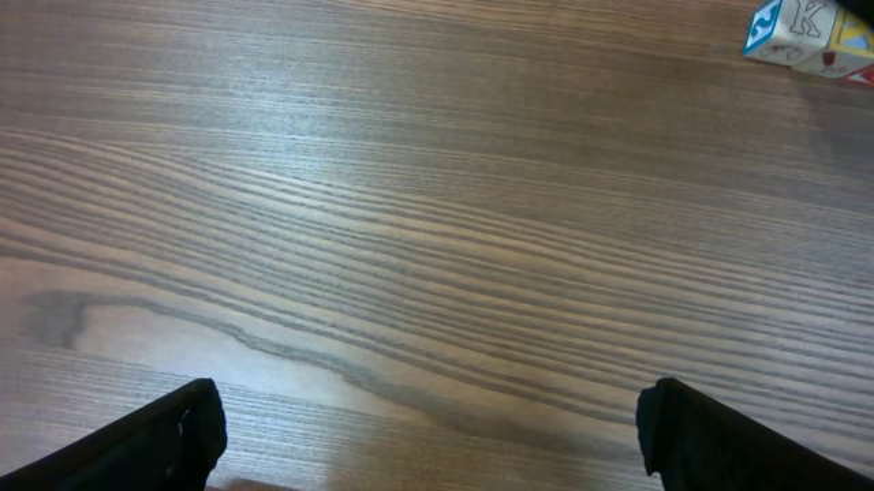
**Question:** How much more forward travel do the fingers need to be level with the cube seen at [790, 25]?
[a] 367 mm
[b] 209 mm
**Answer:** b

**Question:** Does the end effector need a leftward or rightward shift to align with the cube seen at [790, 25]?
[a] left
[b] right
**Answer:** b

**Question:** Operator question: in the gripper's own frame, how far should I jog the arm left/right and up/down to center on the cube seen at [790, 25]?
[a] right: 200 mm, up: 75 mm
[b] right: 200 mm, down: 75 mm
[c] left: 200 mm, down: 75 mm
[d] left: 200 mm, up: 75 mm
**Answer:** a

